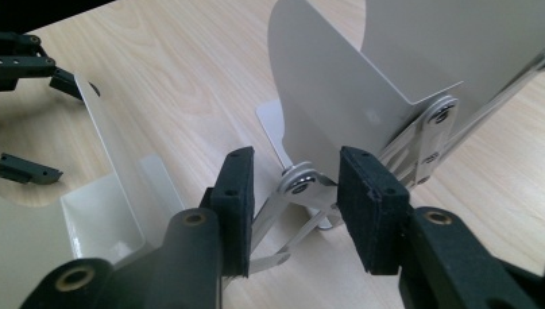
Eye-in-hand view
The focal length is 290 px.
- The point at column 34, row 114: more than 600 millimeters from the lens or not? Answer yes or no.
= No
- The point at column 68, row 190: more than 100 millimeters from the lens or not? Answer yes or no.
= Yes
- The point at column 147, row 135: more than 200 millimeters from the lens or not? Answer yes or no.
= Yes
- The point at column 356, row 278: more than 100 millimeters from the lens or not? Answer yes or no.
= Yes
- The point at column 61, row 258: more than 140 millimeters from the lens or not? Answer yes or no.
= Yes
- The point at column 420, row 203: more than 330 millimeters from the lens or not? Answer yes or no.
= No
